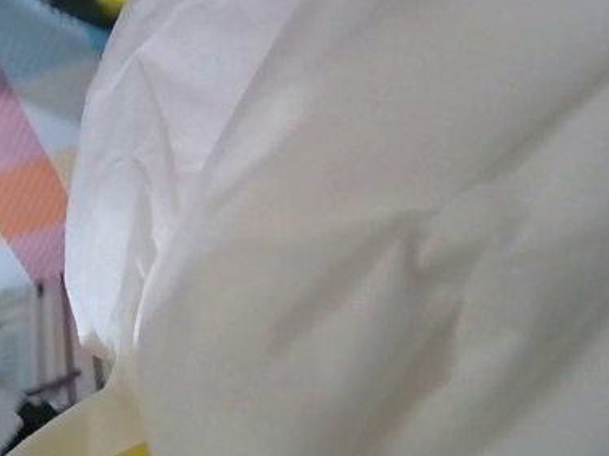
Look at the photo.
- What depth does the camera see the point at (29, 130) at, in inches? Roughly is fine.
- Its depth is about 24 in.
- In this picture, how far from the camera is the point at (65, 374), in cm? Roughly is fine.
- 63 cm from the camera.
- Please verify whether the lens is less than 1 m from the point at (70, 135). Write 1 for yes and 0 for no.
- 1
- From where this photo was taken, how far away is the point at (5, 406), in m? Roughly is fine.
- Roughly 0.41 m from the viewpoint.
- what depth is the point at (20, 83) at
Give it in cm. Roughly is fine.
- It's 58 cm away.
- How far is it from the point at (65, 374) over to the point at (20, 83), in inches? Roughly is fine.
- approx 12 in
